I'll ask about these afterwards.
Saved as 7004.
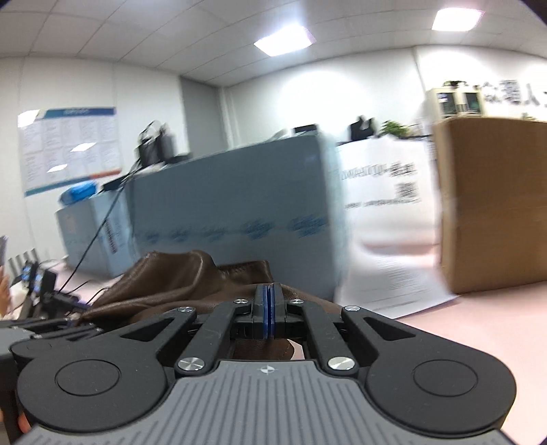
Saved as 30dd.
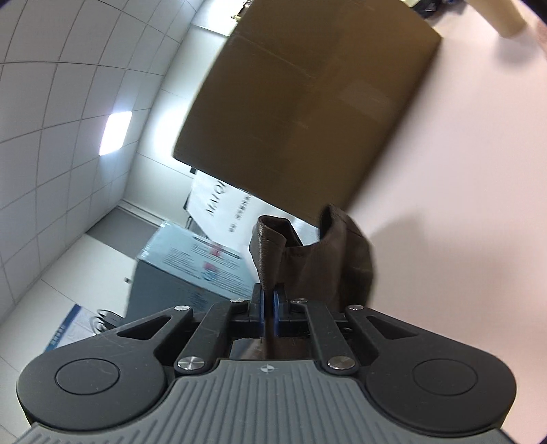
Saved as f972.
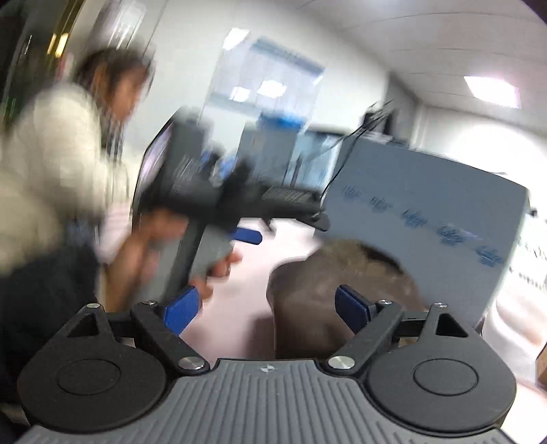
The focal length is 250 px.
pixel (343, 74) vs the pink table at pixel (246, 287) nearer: the pink table at pixel (246, 287)
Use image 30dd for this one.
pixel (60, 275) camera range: 251.9 cm
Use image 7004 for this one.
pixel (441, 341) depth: 5.6 cm
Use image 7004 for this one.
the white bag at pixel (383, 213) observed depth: 55.8 cm
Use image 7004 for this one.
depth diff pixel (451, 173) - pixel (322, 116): -340.3 cm
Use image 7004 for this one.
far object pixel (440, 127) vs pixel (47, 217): pixel (47, 217)
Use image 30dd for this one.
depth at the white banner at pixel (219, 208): 69.2 cm
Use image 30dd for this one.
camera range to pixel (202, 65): 332.1 cm
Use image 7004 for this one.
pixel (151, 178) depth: 50.0 cm
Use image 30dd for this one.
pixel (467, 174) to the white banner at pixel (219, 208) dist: 60.2 cm
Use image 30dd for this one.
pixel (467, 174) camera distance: 18.0 cm
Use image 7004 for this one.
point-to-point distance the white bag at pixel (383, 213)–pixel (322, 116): 363.9 cm
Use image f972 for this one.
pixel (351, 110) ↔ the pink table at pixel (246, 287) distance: 333.8 cm
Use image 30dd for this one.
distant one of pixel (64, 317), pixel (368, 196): pixel (64, 317)
